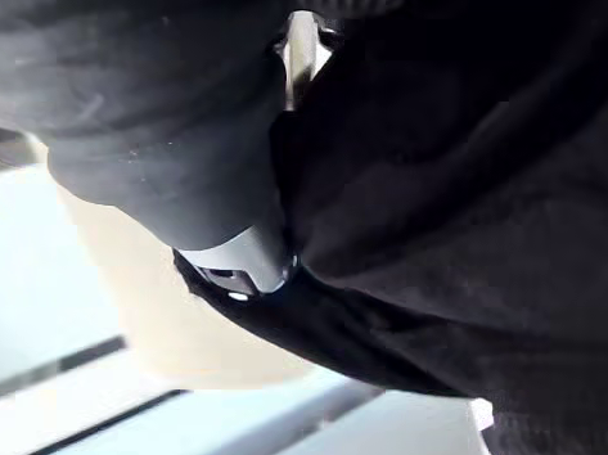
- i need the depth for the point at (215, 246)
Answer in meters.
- roughly 0.085 meters
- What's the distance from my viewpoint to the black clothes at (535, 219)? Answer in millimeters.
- roughly 83 millimeters
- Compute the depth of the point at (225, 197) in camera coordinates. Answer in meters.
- roughly 0.075 meters
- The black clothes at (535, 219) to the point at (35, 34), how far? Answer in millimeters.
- roughly 90 millimeters
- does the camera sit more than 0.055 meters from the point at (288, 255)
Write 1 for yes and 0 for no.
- 1
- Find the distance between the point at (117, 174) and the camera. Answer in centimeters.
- roughly 6.4 centimeters
